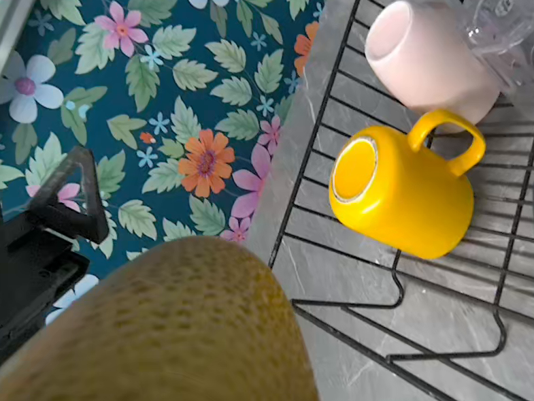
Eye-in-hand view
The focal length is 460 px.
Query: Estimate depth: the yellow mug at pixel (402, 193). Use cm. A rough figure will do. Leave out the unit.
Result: 34
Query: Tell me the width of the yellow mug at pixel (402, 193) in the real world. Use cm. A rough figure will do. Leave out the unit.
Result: 11
